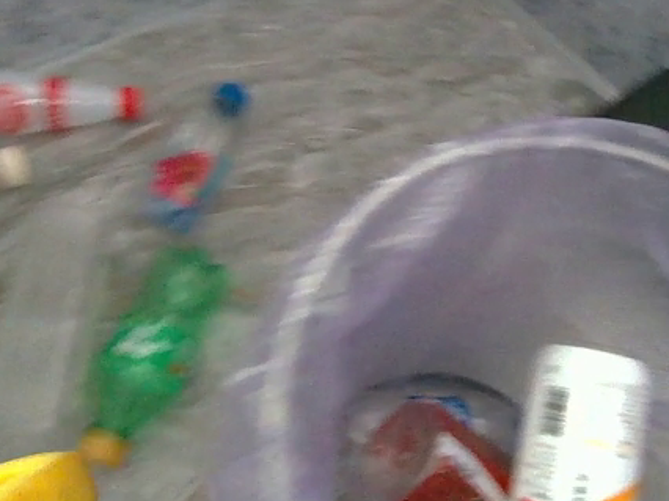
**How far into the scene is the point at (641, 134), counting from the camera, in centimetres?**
26.6 centimetres

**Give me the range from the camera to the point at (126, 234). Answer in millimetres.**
530 millimetres

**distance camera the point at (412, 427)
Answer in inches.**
14.7 inches

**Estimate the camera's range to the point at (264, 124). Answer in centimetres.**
60.9 centimetres

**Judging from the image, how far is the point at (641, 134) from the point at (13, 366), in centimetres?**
39.6 centimetres

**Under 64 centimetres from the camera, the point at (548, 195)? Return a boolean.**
true

